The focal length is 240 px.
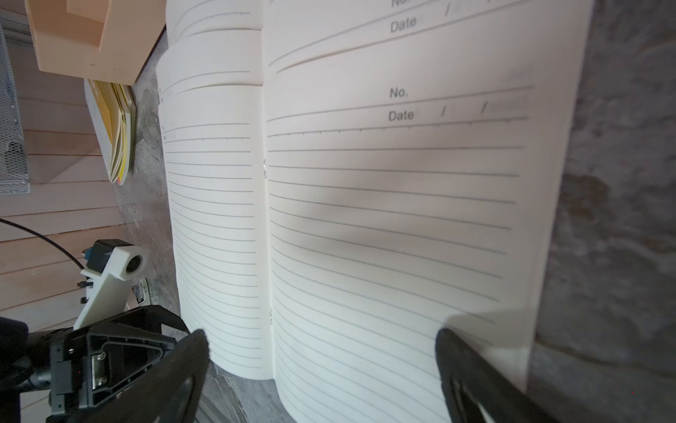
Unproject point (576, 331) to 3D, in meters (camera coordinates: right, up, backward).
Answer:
(0.078, -0.036, -0.073)

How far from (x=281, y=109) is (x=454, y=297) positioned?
0.124m

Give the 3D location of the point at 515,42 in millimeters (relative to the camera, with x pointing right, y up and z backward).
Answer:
(59, 48, -73)

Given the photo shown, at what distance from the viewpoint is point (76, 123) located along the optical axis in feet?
1.973

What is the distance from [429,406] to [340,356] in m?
0.049

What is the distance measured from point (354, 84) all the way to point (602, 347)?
0.393 feet

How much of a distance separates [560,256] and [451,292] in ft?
0.119

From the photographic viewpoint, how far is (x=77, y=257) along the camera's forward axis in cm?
59.6

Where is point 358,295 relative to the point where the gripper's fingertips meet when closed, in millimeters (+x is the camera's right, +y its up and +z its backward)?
(17, 7, -31)

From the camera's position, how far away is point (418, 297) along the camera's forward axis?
0.346ft

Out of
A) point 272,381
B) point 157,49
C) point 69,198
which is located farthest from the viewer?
point 69,198

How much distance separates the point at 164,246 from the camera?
0.363 m

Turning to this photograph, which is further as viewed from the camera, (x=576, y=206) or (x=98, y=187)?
(x=98, y=187)

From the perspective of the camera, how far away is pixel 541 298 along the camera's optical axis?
0.255 feet

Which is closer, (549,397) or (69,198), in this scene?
(549,397)

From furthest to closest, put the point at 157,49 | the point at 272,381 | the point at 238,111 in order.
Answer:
the point at 157,49
the point at 272,381
the point at 238,111

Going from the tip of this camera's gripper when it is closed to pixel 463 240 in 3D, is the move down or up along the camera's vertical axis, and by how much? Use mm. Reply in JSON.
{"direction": "up", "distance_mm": 39}

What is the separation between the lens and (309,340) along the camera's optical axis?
0.497ft

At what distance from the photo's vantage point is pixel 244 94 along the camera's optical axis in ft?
0.489

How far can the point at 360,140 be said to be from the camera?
0.110m

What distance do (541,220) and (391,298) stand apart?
6.5 cm

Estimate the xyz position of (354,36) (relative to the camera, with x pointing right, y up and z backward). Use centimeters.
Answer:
(1.3, 7.1, -10.4)

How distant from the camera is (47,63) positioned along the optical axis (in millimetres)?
264

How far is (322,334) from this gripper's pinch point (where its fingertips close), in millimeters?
54

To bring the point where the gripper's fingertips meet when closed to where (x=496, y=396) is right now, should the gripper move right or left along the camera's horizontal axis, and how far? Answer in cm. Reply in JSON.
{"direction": "right", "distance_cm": 4.6}

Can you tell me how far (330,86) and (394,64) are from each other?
33 millimetres

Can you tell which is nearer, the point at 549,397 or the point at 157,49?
the point at 549,397
